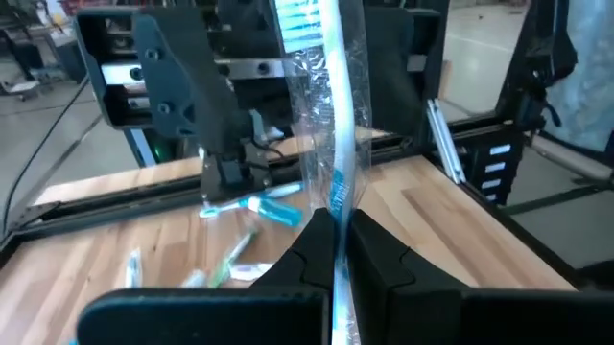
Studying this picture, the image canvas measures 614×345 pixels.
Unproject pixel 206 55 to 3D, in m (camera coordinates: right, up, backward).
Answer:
(-0.041, 0.049, -0.126)

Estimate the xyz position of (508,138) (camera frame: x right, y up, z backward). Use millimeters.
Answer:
(410, 76, -633)

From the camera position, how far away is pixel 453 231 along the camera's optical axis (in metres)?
0.437

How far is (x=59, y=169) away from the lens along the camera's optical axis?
2.654 meters

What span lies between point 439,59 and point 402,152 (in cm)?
43.5

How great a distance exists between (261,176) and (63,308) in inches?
12.90

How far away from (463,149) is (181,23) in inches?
24.31

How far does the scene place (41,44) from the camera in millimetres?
4354

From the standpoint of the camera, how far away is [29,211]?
54.9 cm

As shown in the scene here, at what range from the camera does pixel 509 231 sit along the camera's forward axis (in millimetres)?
425

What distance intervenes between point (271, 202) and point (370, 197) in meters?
0.166

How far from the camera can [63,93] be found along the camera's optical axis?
14.267ft

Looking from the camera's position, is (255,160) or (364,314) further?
(255,160)

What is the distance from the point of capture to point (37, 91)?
4379 mm

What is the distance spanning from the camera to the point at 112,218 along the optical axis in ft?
1.749

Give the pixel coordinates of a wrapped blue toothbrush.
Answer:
[321, 106]

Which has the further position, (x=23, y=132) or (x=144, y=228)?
(x=23, y=132)

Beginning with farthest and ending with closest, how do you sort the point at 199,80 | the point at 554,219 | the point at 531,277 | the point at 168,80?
the point at 554,219 → the point at 531,277 → the point at 168,80 → the point at 199,80
